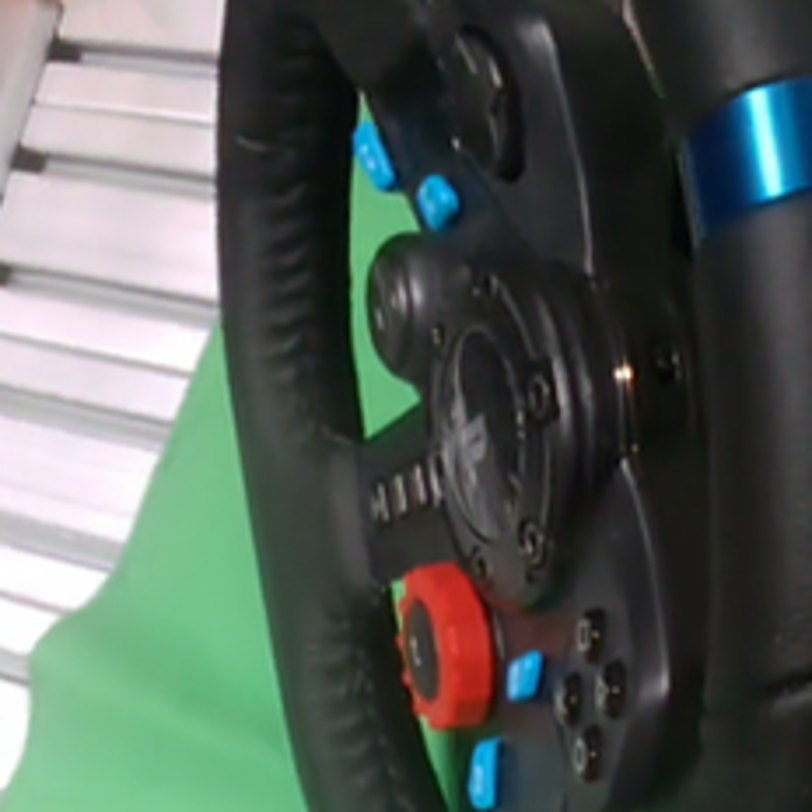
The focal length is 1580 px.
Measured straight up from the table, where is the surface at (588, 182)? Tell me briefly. Measured up from the table, the surface at (588, 182) is at 22.9 cm.
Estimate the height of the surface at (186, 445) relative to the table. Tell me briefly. The surface at (186, 445) is 0.0 cm above the table.
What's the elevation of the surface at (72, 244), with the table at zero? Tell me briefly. The surface at (72, 244) is 0.0 cm above the table.
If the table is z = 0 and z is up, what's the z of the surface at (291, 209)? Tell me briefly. The surface at (291, 209) is 15.6 cm above the table.
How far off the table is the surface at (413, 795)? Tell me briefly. Measured up from the table, the surface at (413, 795) is at 9.8 cm.
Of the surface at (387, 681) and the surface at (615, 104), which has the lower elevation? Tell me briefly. Of the surface at (387, 681) and the surface at (615, 104), the surface at (387, 681) is lower.
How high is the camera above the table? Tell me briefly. The lens's height over the table is 43.0 cm.
